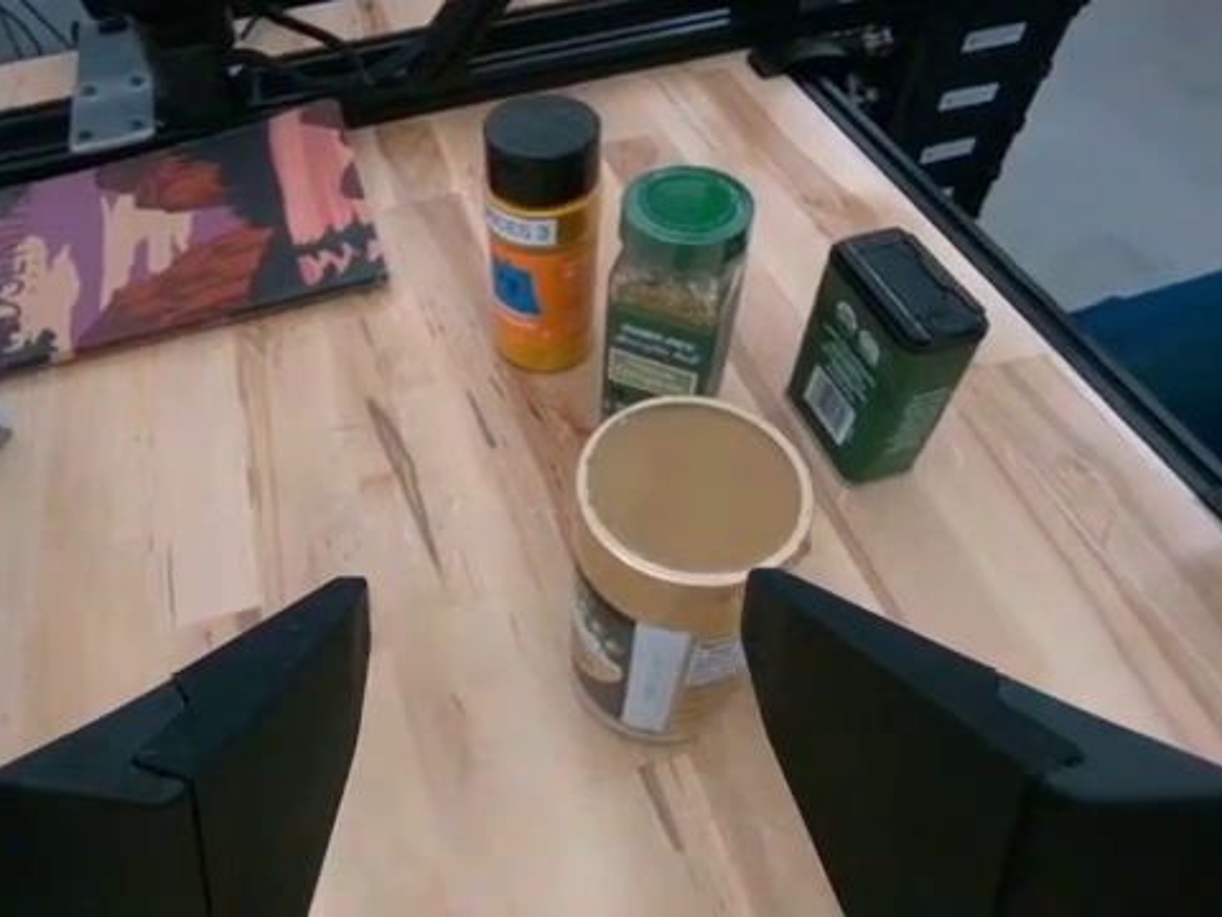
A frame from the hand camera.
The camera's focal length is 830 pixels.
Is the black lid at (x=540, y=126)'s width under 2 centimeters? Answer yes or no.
No
